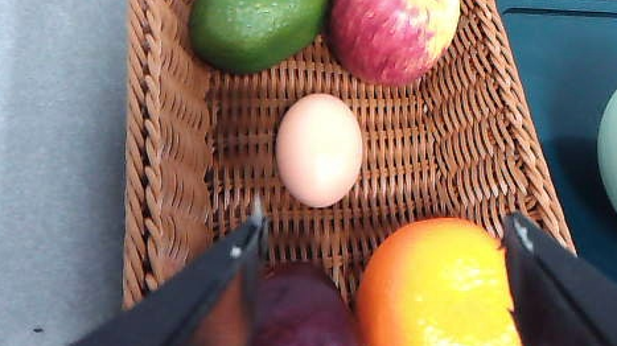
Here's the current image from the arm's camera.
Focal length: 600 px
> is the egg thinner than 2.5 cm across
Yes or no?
no
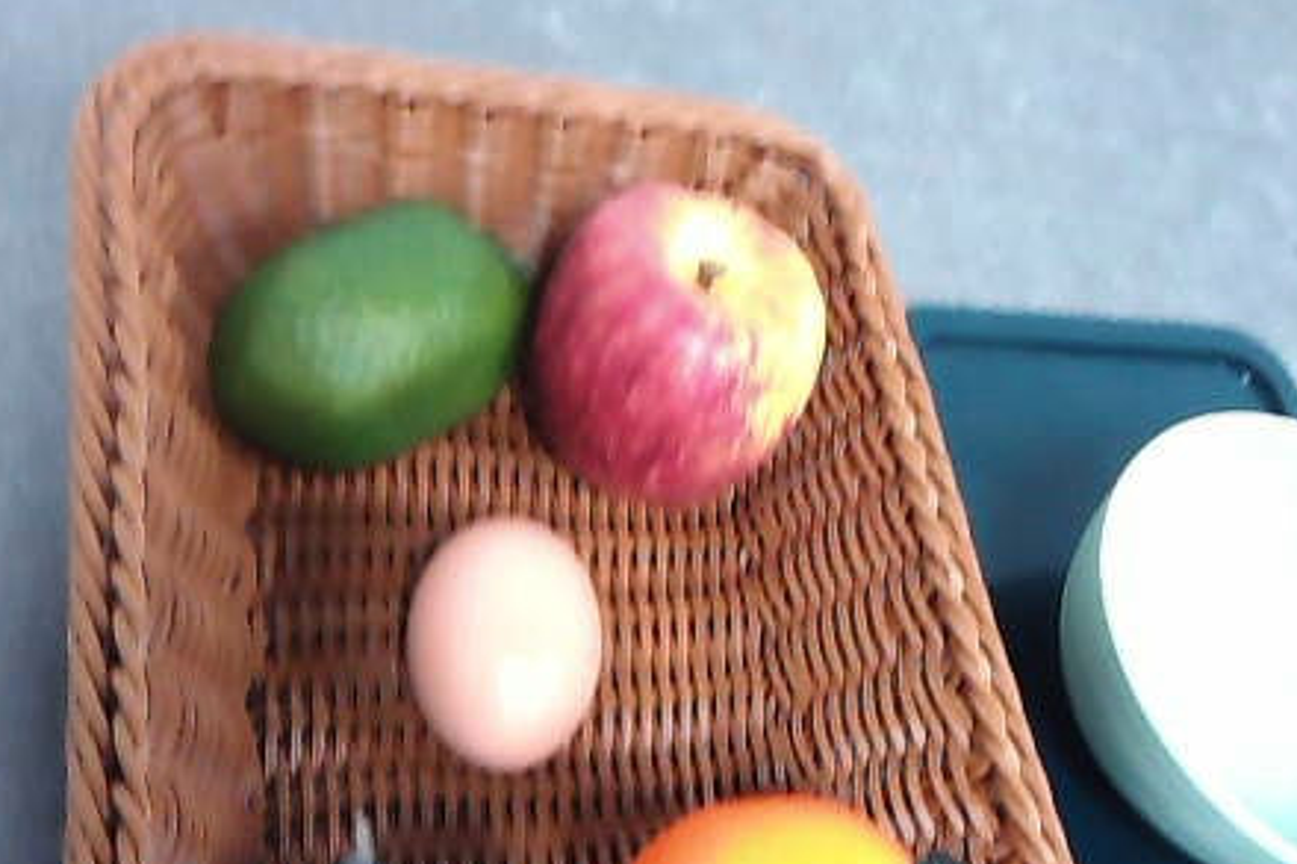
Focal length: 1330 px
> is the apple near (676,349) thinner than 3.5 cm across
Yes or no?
no
